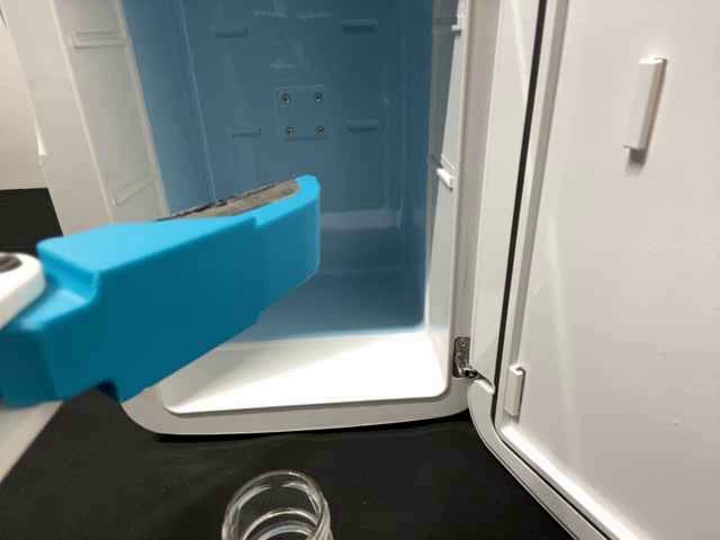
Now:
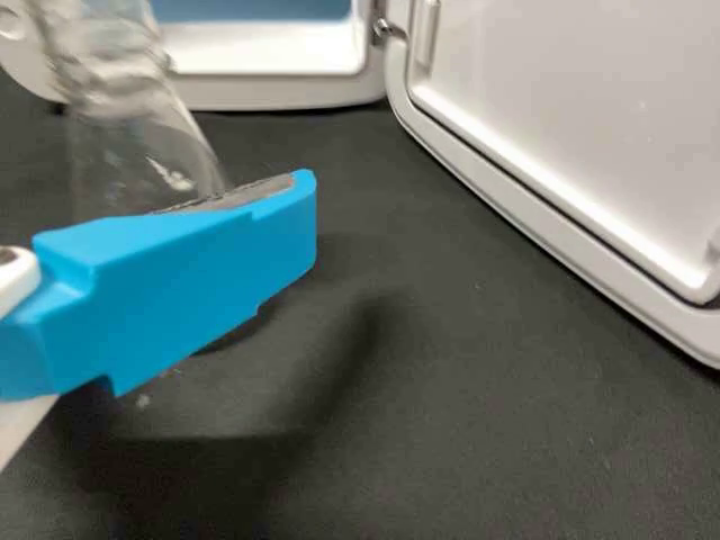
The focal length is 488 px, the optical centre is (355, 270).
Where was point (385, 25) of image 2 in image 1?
[468, 368]
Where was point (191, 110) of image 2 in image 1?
[285, 430]
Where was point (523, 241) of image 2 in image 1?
out of view
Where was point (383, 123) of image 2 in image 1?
[468, 445]
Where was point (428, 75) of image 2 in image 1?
[516, 420]
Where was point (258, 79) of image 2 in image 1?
[349, 406]
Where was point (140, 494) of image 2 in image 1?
out of view
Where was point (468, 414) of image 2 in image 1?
out of view
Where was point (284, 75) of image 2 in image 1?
[373, 402]
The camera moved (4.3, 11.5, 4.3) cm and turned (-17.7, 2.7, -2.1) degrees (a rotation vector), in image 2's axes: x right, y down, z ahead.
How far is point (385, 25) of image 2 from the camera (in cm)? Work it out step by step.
In image 1: (468, 368)
Lens distortion: small
Corrected for the turn = (468, 368) rotated by (17.7, -2.7, 2.1) degrees = (442, 219)
Disparity in y = 219 − 25 = 194 px
Pixels from centre = 219 − 270 = -51 px
Depth = (focal length × move down − pixels from centre × move ahead) / disparity = (488 × 11.5 − (-51) × 4.3) / 194 = (5612 − (-219.3)) / 194 = 5831.3 / 194 = 30.1 cm
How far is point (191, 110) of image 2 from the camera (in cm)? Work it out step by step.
In image 1: (285, 430)
Lens distortion: small
Corrected for the turn = (285, 430) rotated by (17.7, -2.7, 2.1) degrees = (262, 272)
Disparity in y = 272 − 110 = 162 px
Pixels from centre = 272 − 270 = 2 px
Depth = (focal length × move down − pixels from centre × move ahead) / disparity = (488 × 11.5 − 2 × 4.3) / 162 = (5612 − 8.6) / 162 = 5603.4 / 162 = 34.6 cm
